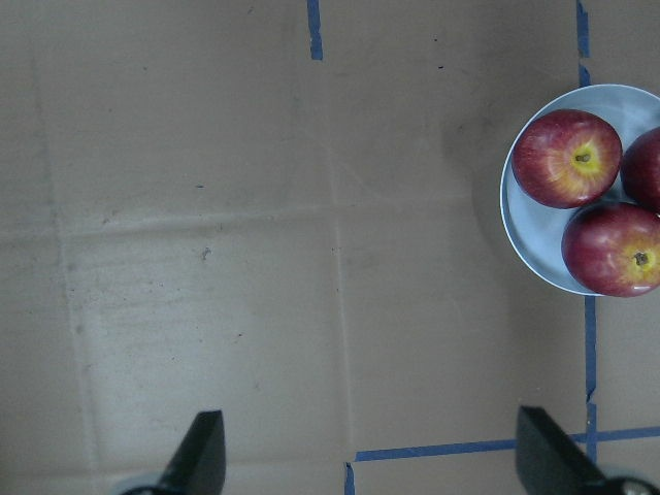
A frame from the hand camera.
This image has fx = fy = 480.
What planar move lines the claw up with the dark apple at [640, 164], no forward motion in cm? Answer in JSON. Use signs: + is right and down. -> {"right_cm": 23.5, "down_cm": -10.4}
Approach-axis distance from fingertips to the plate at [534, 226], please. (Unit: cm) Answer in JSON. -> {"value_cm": 26.6}
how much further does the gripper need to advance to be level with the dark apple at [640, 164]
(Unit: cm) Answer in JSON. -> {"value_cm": 23.1}
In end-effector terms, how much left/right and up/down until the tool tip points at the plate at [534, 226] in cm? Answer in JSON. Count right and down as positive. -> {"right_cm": 16.6, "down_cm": -5.3}
